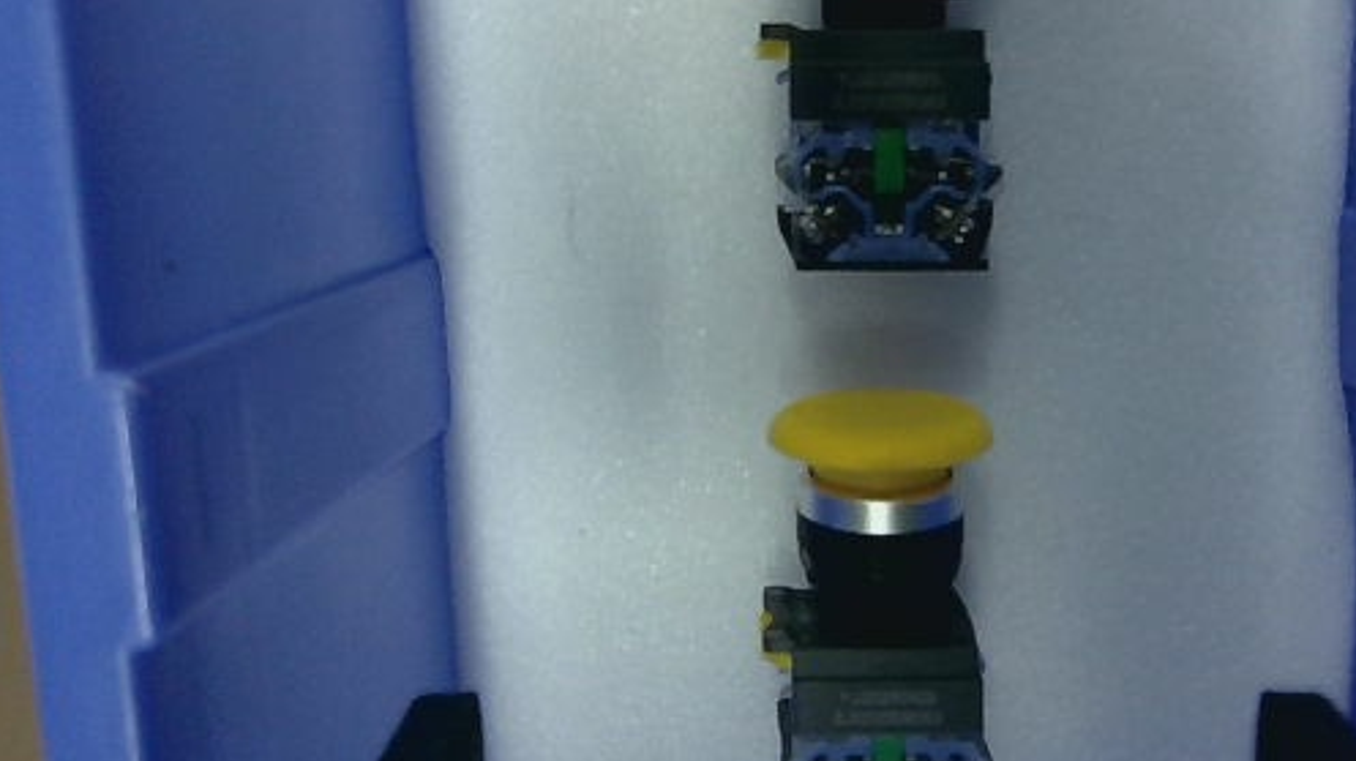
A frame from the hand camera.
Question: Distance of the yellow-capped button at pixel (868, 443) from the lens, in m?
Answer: 0.209 meters.

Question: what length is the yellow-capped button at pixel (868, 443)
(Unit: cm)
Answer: 3.6 centimeters.

